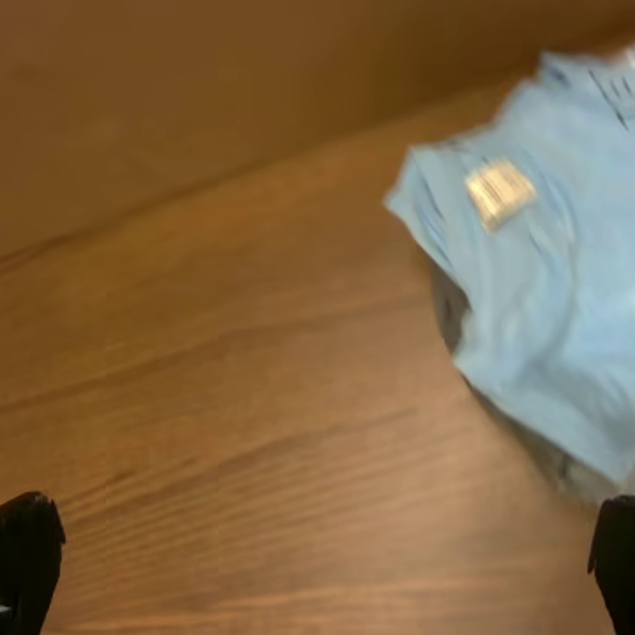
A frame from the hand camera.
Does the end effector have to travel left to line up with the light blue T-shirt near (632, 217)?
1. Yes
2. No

2. No

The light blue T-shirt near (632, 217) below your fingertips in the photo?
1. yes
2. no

2. no

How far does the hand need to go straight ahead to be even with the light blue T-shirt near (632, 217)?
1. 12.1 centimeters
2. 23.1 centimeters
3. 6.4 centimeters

2. 23.1 centimeters

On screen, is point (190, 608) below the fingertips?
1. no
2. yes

2. yes

